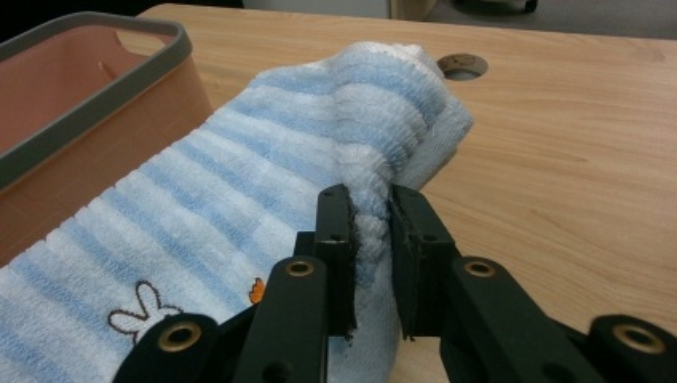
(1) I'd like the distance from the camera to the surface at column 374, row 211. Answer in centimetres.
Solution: 9.7 cm
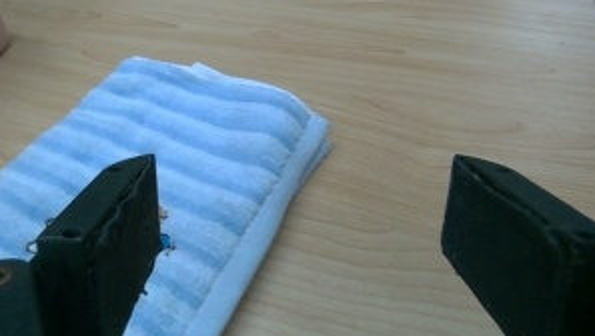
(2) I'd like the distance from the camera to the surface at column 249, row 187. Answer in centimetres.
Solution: 20.5 cm
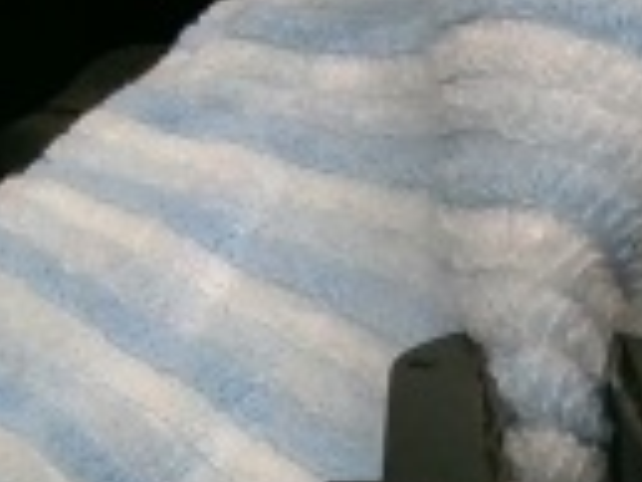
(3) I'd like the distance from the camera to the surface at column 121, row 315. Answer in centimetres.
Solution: 14.8 cm
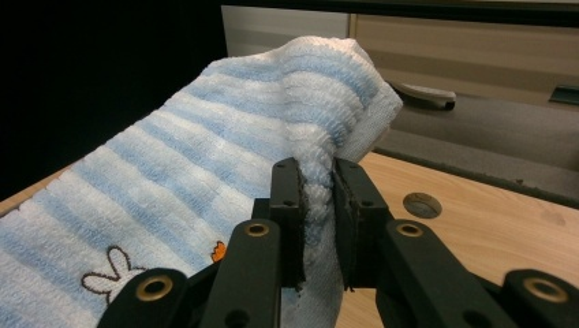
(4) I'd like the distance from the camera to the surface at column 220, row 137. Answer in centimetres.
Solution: 15.2 cm
